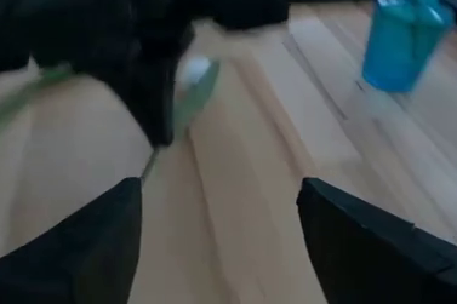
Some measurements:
For alignment with the blue vase, what lateral step should the arm take? No need to be exact.
right by 0.19 m
If I want the jaws centered on the blue vase vertically in the wrist view, how far up or down do I go? No need to be exact.
up by 0.02 m
Is the blue vase beyond where the jaws end up after a 0.63 m advance along their pointing direction? (yes/no)
no
